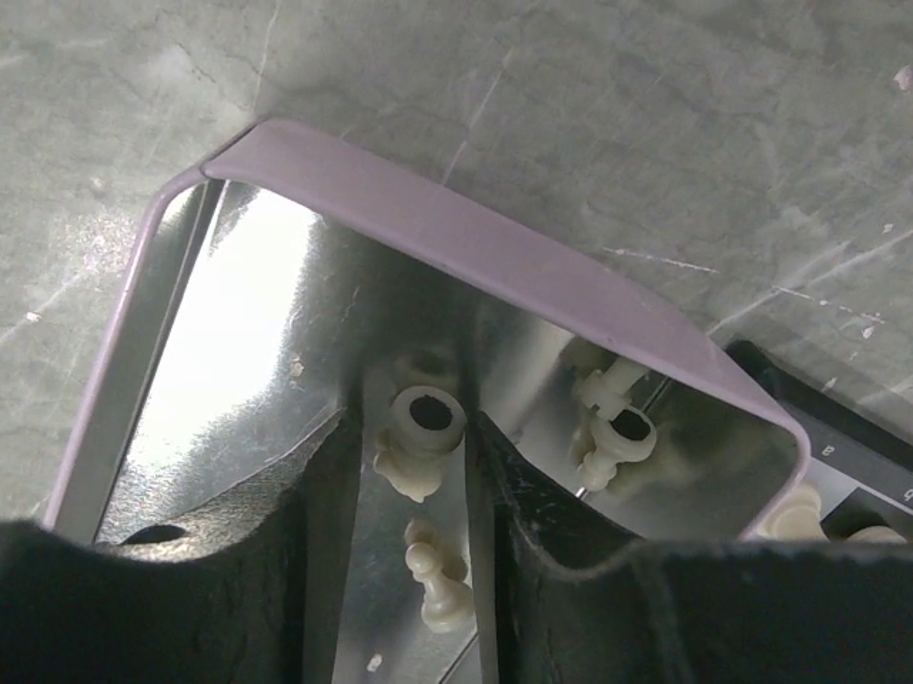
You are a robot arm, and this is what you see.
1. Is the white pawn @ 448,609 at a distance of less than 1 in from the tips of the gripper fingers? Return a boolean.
false
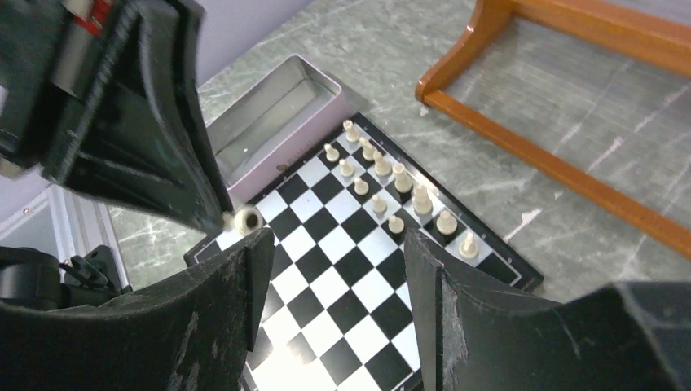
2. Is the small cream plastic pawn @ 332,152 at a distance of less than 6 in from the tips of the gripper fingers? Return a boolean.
false
